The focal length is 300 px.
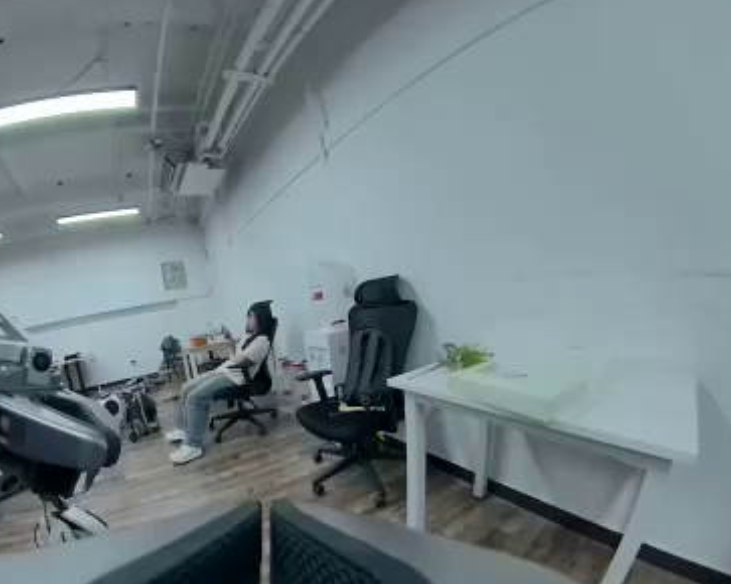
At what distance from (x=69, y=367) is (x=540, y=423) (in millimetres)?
6263

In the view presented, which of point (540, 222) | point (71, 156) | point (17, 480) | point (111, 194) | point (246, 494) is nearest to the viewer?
point (17, 480)

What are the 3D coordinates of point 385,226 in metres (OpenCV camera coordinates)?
(0.128, -0.398, 1.924)

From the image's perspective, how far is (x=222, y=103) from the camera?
2.195 metres

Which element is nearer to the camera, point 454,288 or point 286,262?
point 454,288

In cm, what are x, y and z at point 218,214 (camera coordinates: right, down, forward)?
(-235.2, -138.0, 467.4)

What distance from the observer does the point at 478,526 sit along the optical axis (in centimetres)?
118.4

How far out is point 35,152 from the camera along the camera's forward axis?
2.247m

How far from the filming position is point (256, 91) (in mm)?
2182

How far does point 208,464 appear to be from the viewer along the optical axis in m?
1.749

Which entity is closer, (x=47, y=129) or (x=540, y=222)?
(x=540, y=222)

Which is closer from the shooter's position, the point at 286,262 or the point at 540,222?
the point at 540,222

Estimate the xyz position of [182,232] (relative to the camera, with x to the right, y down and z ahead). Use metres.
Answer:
(-3.482, -1.313, 5.279)

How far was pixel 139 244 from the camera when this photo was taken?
4.714 m

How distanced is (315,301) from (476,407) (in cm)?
152.4

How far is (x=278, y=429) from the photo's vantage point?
2.343 m

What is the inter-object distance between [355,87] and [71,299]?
18.054ft

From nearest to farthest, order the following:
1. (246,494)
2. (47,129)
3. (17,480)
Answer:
(17,480) → (246,494) → (47,129)

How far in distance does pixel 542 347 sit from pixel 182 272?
579.9 centimetres

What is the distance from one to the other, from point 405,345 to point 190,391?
1742mm

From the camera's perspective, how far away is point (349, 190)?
7.036ft

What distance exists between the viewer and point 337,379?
1.970 m

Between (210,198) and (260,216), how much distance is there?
222.0 cm
